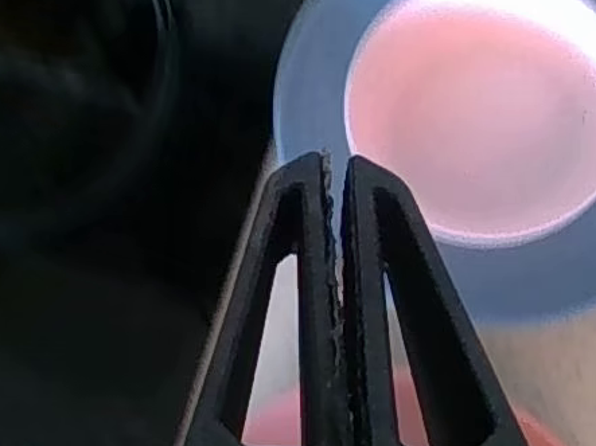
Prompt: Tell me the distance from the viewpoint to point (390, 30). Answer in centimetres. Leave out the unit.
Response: 38.7

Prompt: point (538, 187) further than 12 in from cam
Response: Yes

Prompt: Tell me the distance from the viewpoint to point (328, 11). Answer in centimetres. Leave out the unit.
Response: 41.0

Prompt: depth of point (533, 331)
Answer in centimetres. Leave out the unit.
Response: 40.4

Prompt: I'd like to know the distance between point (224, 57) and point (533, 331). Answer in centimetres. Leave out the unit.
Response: 19.9

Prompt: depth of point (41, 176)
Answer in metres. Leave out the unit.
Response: 0.442

